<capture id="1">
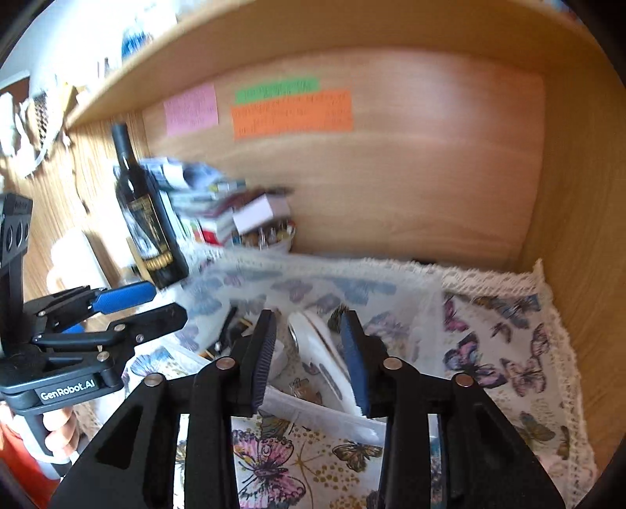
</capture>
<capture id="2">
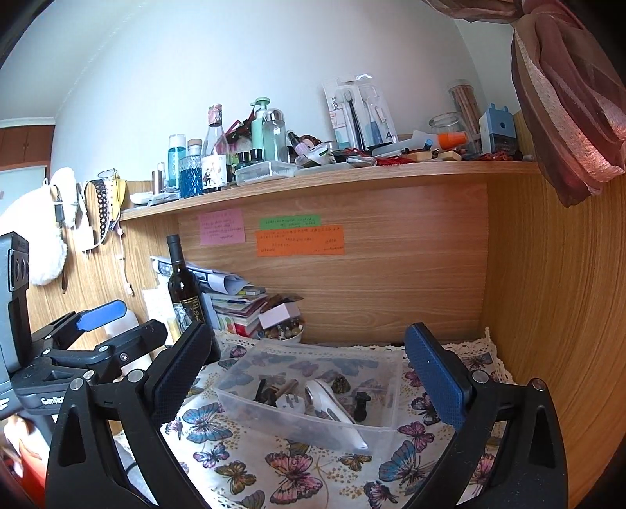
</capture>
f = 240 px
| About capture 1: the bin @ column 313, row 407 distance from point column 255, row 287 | 23.5 cm |
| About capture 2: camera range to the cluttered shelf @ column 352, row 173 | 25.8 cm |
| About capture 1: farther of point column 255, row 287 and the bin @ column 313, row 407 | point column 255, row 287 |
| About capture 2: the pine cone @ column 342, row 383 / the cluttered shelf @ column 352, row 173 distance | 32.1 cm |
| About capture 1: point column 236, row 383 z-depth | 6.8 cm |
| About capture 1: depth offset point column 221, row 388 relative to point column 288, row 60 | -20.9 cm |
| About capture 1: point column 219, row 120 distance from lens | 36.3 cm |
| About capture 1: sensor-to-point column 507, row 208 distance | 28.1 cm |
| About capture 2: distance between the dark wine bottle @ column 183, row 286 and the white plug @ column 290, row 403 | 29.9 cm |
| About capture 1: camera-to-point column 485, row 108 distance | 21.9 cm |
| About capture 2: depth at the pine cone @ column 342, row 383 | 36.3 cm |
